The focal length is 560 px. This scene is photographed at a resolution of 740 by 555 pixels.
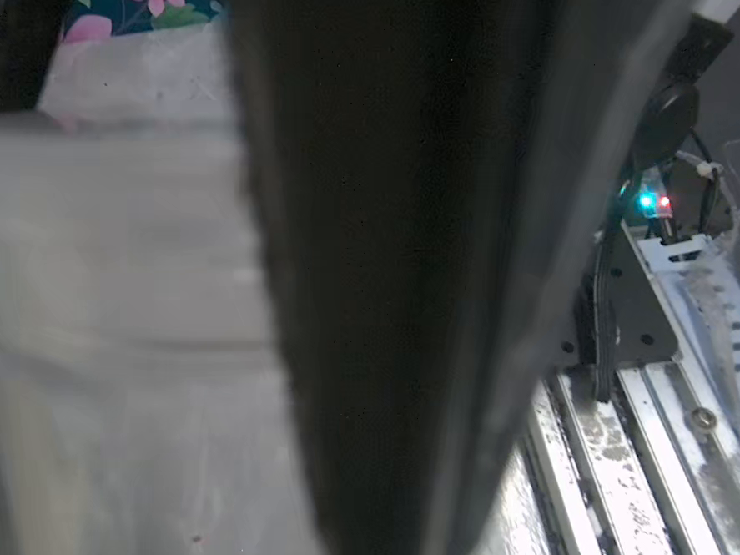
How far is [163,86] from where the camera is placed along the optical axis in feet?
1.462

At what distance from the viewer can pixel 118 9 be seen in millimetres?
526

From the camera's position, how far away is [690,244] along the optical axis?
1.222 feet

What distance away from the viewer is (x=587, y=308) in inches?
13.20

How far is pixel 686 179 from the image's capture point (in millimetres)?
391

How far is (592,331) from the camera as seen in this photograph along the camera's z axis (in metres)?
0.327

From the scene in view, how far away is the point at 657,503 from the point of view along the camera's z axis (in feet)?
0.974

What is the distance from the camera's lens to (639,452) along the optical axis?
30.9 centimetres
